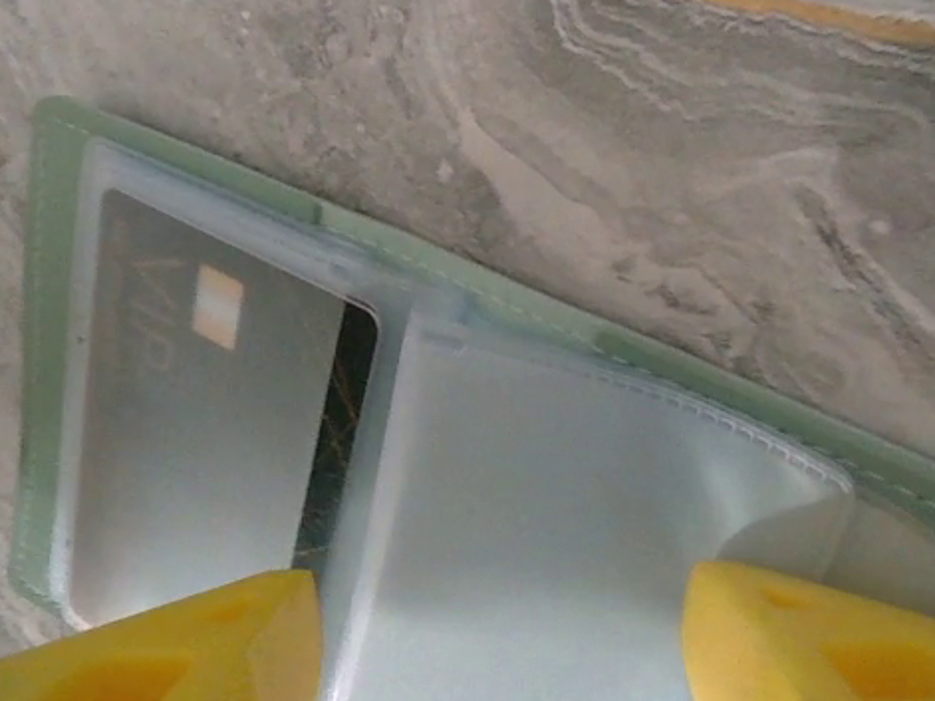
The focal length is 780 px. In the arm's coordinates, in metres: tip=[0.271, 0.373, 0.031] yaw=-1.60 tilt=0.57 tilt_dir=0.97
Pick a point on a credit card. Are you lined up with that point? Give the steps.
Credit card: at (187, 429)
Where the gripper would land: (551, 557)
Offset right in the image ≈ -0.067 m
Offset up in the image ≈ 0.010 m
Image right, in the arm's axes = (cos(yaw), sin(yaw)) = (cos(-1.60), sin(-1.60)) = (-0.029, -1.000)
Image up, in the arm's axes = (-sin(yaw), cos(yaw)) = (1.000, -0.029)
Move = offset right * image right + offset up * image up = -0.067 * (-0.029, -1.000) + 0.010 * (1.000, -0.029) = (0.012, 0.067) m
Target = tip + move = (0.271, 0.373) + (0.012, 0.067) = (0.283, 0.440) m
Length of the move = sqrt(0.012^2 + 0.067^2) = 0.068 m
Lined up (within 0.02 m)? 0.068 >= 0.02, so no
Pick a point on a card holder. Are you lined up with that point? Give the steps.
Card holder: at (44, 348)
Where the gripper would land: (551, 557)
Offset right in the image ≈ -0.111 m
Offset up in the image ≈ 0.021 m
Image right, in the arm's axes = (cos(yaw), sin(yaw)) = (cos(-1.60), sin(-1.60)) = (-0.029, -1.000)
Image up, in the arm's axes = (-sin(yaw), cos(yaw)) = (1.000, -0.029)
Move = offset right * image right + offset up * image up = -0.111 * (-0.029, -1.000) + 0.021 * (1.000, -0.029) = (0.024, 0.110) m
Target = tip + move = (0.271, 0.373) + (0.024, 0.110) = (0.295, 0.483) m
Length of the move = sqrt(0.024^2 + 0.110^2) = 0.113 m
Lined up (within 0.02 m)? 0.113 >= 0.02, so no
